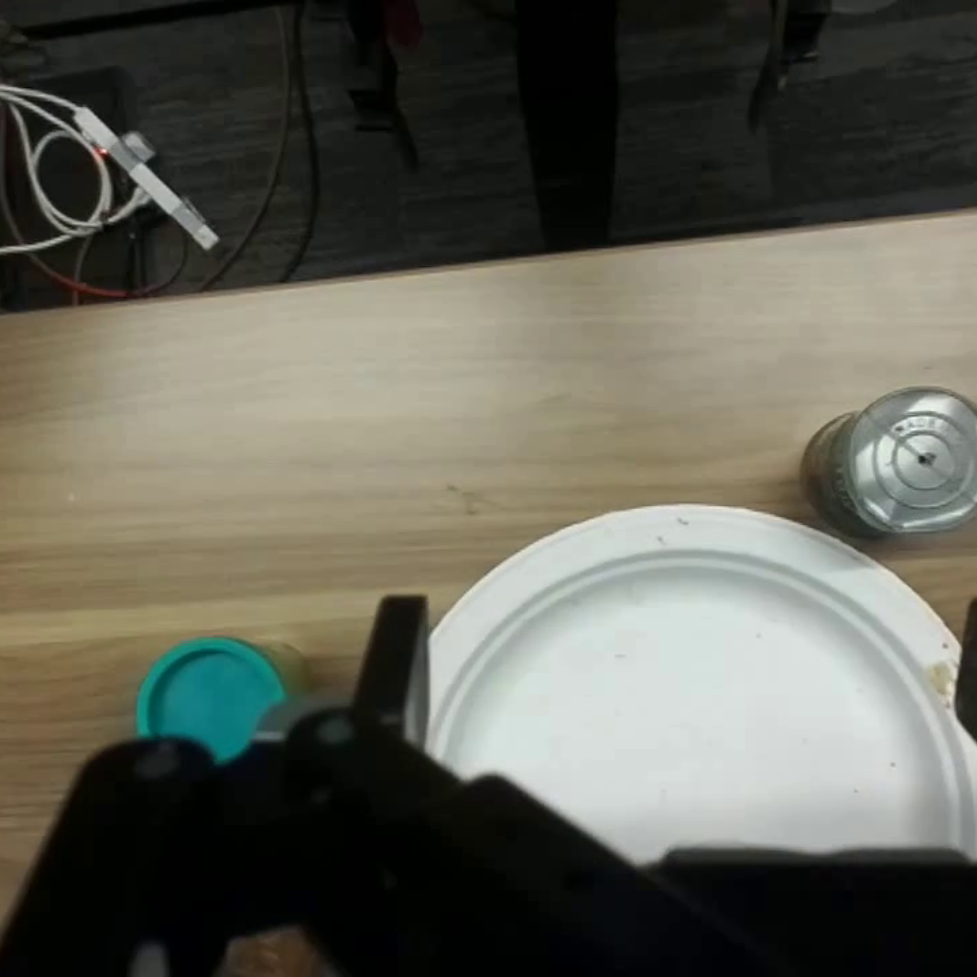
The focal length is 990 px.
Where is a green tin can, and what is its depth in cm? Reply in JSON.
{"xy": [908, 460], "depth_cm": 29.8}
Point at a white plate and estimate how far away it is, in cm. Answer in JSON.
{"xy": [711, 707], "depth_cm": 36.0}
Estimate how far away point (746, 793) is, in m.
0.358
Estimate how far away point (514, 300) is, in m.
0.376
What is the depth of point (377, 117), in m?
0.551
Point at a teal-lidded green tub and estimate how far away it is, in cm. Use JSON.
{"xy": [213, 696], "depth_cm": 32.8}
